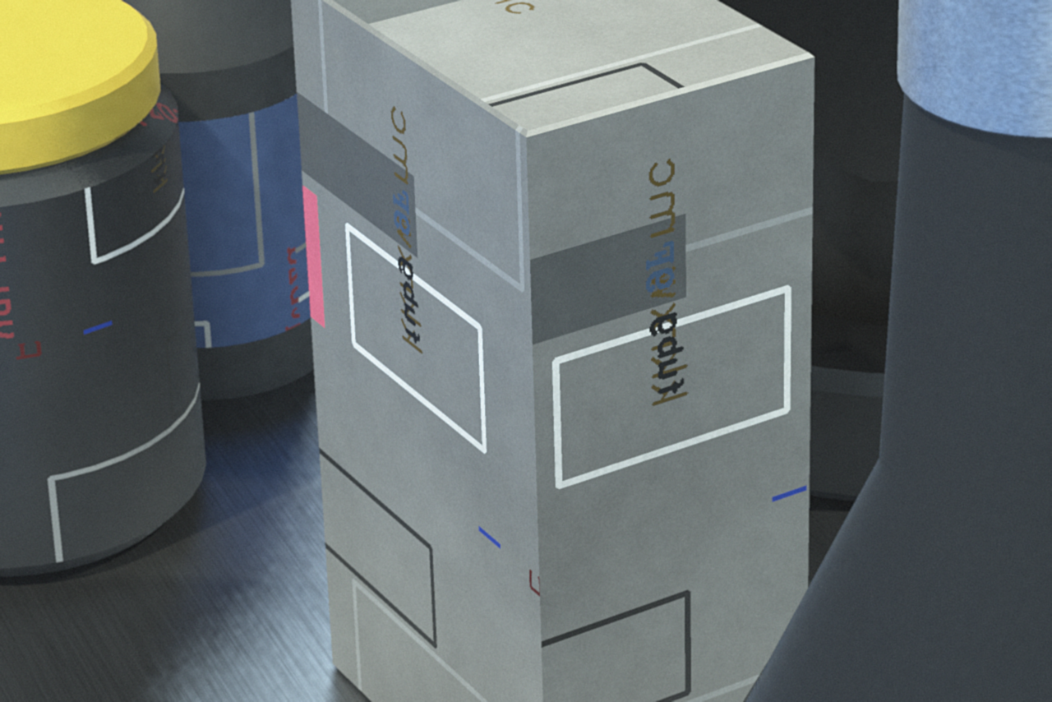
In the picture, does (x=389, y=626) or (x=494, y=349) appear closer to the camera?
(x=494, y=349)

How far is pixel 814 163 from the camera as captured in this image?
2.748ft

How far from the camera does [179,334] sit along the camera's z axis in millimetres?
826

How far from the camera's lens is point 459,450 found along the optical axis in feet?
2.307

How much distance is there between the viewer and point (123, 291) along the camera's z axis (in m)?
0.801

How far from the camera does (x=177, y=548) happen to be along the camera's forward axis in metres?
0.836

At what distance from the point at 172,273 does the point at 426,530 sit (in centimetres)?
12.1

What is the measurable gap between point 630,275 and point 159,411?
18.8 cm

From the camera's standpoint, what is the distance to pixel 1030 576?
1.232ft

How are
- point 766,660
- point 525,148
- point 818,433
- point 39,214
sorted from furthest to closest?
point 818,433 > point 39,214 > point 766,660 > point 525,148

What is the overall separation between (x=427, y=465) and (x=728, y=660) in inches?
2.86

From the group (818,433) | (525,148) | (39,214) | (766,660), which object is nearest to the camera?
(525,148)

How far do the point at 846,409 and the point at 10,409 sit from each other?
0.192 metres

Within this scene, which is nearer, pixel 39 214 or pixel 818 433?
pixel 39 214

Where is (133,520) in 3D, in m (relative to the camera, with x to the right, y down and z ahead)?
(-0.091, 0.039, 0.827)

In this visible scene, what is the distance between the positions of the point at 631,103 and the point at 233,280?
0.820ft

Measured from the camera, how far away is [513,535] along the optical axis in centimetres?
69.3

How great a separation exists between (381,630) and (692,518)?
90 mm

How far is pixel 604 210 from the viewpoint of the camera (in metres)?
0.660

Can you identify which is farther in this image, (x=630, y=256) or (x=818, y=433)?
(x=818, y=433)

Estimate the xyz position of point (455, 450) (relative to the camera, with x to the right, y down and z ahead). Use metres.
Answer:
(-0.014, 0.020, 0.705)

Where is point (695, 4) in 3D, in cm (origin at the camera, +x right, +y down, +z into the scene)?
(3.3, -6.7, 69.3)

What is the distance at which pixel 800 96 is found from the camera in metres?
0.674
